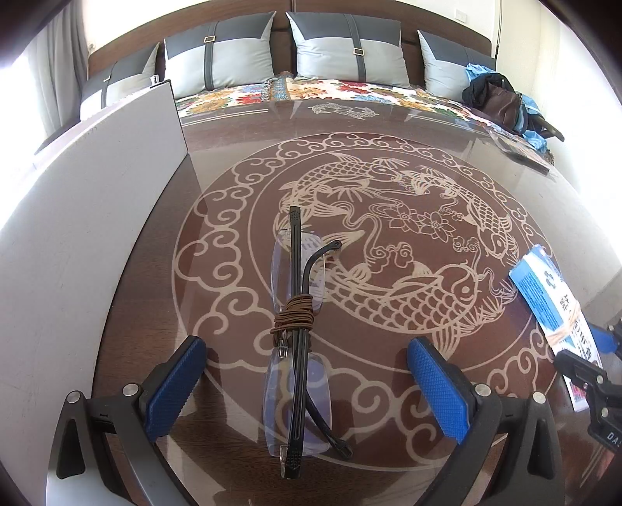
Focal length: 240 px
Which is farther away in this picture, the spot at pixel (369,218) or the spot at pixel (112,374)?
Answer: The spot at pixel (369,218)
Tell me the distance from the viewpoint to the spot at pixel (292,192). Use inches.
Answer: 7.3 inches
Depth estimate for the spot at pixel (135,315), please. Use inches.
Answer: 4.8 inches
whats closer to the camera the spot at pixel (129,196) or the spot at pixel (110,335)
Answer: The spot at pixel (110,335)
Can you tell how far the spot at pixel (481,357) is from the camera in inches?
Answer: 4.1 inches
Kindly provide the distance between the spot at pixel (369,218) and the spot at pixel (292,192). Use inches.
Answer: 2.6 inches
